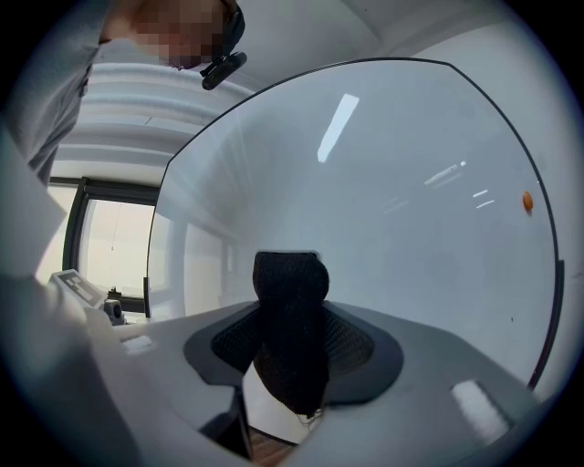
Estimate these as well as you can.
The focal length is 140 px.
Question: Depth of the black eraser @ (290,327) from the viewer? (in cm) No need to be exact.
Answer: 9

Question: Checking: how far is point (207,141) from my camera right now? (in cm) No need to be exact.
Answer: 36

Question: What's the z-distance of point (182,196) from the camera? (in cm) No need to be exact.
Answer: 35

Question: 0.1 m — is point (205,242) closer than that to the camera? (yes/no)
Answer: no

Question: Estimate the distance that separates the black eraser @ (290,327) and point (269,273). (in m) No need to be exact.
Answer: 0.04

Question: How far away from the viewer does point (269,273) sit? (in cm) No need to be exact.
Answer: 10

